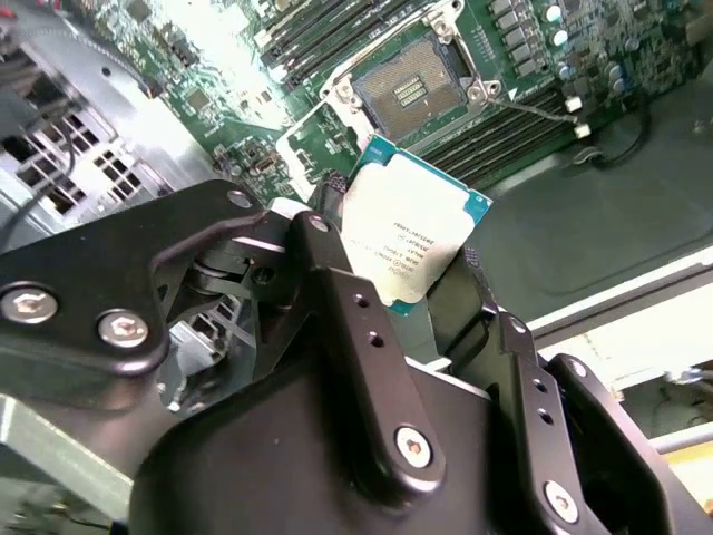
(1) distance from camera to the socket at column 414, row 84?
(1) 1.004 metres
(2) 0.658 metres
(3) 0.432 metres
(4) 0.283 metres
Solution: (4) 0.283 metres
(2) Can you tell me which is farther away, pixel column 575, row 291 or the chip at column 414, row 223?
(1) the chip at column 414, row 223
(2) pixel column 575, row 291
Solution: (2) pixel column 575, row 291
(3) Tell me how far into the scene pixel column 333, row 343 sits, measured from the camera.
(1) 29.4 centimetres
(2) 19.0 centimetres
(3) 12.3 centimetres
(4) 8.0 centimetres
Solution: (4) 8.0 centimetres
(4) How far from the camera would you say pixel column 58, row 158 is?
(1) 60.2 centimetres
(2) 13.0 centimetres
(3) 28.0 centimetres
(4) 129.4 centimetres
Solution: (3) 28.0 centimetres
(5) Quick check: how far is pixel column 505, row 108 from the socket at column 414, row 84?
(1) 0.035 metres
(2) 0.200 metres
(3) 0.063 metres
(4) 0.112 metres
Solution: (3) 0.063 metres
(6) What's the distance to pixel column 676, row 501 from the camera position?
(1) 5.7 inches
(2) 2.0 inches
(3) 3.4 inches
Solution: (3) 3.4 inches
